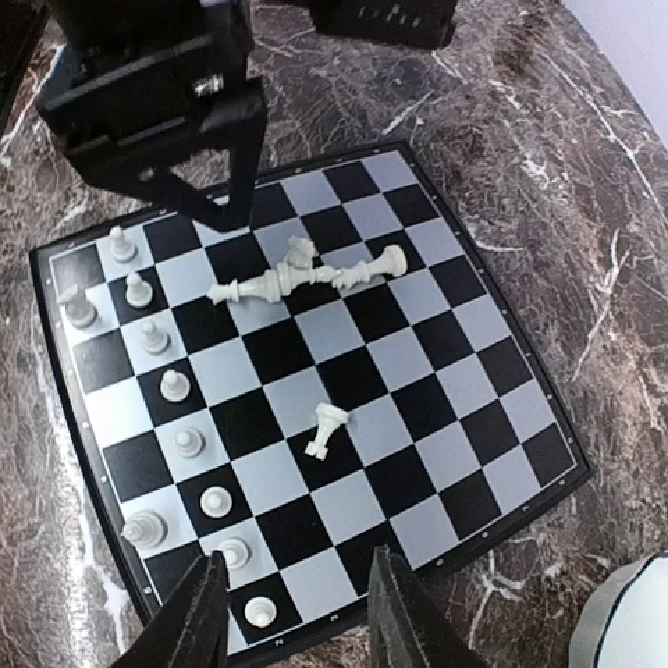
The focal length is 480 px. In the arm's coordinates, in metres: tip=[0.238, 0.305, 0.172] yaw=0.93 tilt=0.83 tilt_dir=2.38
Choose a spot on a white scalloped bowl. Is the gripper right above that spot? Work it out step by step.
White scalloped bowl: pixel (654, 615)
Where the gripper would land: (262, 540)
Gap right in the image ~ 0.275 m
Gap up in the image ~ -0.087 m
Image right, in the arm's axes = (cos(yaw), sin(yaw)) = (cos(0.93), sin(0.93)) = (0.598, 0.802)
Image up, in the arm's axes = (-sin(yaw), cos(yaw)) = (-0.802, 0.598)
Move = gap right * image right + gap up * image up = 0.275 * (0.598, 0.802) + (-0.087) * (-0.802, 0.598) = (0.234, 0.169) m
New position = tip + move = (0.238, 0.305) + (0.234, 0.169) = (0.472, 0.474) m
Length of the move = sqrt(0.234**2 + 0.169**2) = 0.289 m
Lined up (within 0.02 m)? 0.289 >= 0.02, so no
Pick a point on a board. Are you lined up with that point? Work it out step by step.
Board: pixel (457, 448)
Where the gripper would land: (262, 540)
Gap right in the image ~ 0.110 m
Gap up in the image ~ 0.048 m
Image right, in the arm's axes = (cos(yaw), sin(yaw)) = (cos(0.93), sin(0.93)) = (0.598, 0.802)
Image up, in the arm's axes = (-sin(yaw), cos(yaw)) = (-0.802, 0.598)
Move = gap right * image right + gap up * image up = 0.110 * (0.598, 0.802) + 0.048 * (-0.802, 0.598) = (0.027, 0.117) m
New position = tip + move = (0.238, 0.305) + (0.027, 0.117) = (0.265, 0.422) m
Length of the move = sqrt(0.027**2 + 0.117**2) = 0.120 m
Lined up (within 0.02 m)? 0.120 >= 0.02, so no
